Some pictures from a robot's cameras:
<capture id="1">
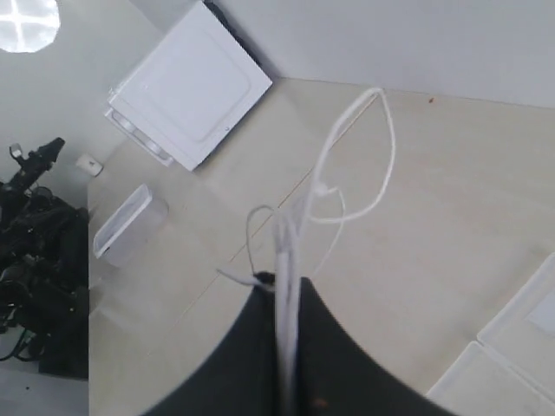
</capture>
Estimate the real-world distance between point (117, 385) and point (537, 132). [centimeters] 68.0 cm
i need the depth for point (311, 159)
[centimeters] 71.1 cm
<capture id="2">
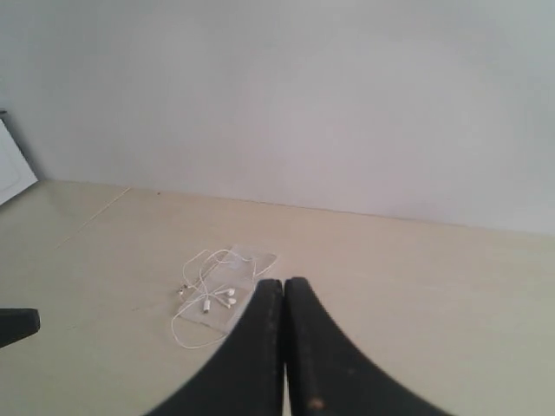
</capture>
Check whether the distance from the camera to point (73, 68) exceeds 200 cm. no
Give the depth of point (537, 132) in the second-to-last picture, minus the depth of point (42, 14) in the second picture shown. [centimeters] -54.5 cm
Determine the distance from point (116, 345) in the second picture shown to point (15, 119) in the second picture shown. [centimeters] 92.0 cm
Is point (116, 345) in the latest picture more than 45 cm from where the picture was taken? yes
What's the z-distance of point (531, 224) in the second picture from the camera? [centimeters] 71.7 cm
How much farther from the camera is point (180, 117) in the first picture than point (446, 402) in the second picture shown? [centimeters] 45.5 cm
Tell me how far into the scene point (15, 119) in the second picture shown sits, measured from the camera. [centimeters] 131.8 cm
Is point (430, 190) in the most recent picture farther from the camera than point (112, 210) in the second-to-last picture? no
